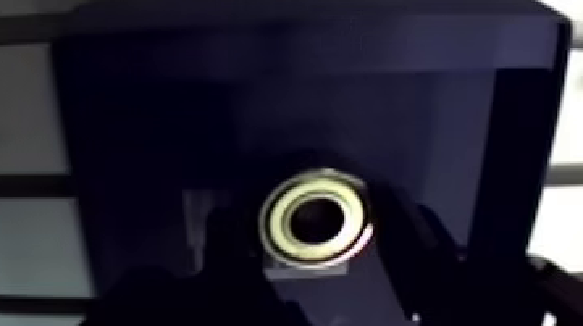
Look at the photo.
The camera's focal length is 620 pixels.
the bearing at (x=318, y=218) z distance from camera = 18 centimetres
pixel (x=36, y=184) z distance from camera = 18 centimetres
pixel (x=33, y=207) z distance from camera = 18 centimetres
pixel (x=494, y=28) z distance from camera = 14 centimetres
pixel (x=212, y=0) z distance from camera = 15 centimetres
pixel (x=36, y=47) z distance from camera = 16 centimetres
